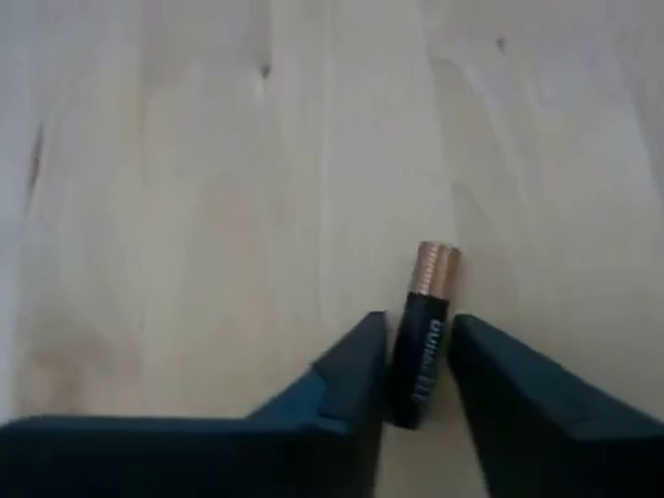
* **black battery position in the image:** <419, 363>
